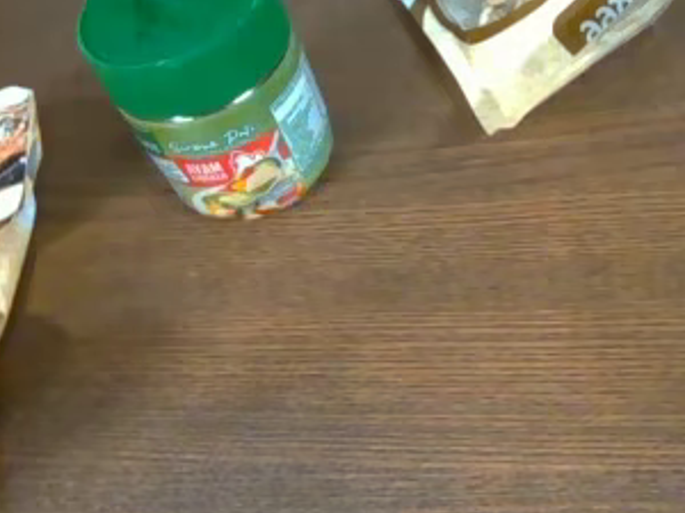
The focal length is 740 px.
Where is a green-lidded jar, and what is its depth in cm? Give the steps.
Position in the image: (186, 37)
Edges: (129, 118), (298, 43)
Span in the image = √((298 - 129)² + (118 - 43)²) = 185 px
Real span ≈ 6.0 cm
Distance from the camera = focal length · real span / span in the image = 740 · 6.0 / 185 = 24.0 cm
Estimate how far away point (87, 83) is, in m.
0.359
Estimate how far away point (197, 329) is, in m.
0.260
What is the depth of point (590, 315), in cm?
23.5
